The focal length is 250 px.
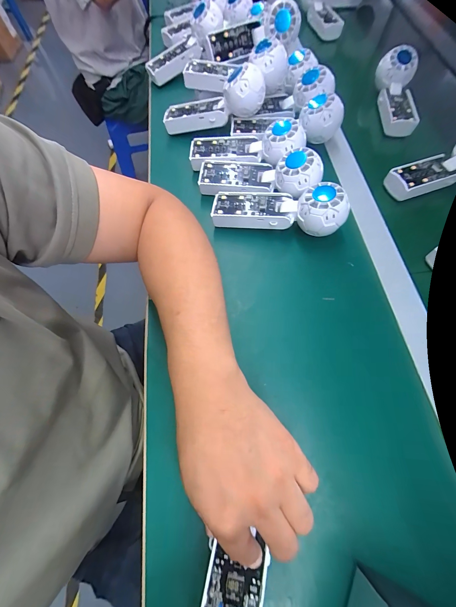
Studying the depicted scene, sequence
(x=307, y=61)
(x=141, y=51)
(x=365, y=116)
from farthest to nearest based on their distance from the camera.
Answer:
1. (x=141, y=51)
2. (x=365, y=116)
3. (x=307, y=61)

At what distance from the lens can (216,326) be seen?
0.688 ft

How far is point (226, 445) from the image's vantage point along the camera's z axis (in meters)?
0.167

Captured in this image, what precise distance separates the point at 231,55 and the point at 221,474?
2.029 feet

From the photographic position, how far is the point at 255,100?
0.379 m

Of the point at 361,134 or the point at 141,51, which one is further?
the point at 141,51

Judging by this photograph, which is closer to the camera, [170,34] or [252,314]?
[252,314]

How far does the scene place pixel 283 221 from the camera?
320mm

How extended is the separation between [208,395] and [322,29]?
2.681ft

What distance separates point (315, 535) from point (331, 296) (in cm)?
24.0

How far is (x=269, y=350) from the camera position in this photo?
0.294 metres

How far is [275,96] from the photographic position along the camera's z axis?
0.432m

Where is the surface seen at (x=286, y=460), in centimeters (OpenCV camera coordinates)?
(4.1, 11.1, 17.4)

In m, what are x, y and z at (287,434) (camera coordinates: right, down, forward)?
(0.045, 0.100, 0.187)

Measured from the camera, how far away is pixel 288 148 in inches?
13.56

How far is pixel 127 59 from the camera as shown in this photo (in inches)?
31.09

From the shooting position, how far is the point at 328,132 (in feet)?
1.236

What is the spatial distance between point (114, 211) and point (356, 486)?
357 millimetres

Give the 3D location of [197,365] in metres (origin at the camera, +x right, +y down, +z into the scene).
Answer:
(-0.023, 0.047, 0.187)

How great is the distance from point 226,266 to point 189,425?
221mm

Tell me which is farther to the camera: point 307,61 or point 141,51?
point 141,51

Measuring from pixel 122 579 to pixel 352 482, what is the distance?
1.127ft

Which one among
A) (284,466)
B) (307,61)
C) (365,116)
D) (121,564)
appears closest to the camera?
(284,466)
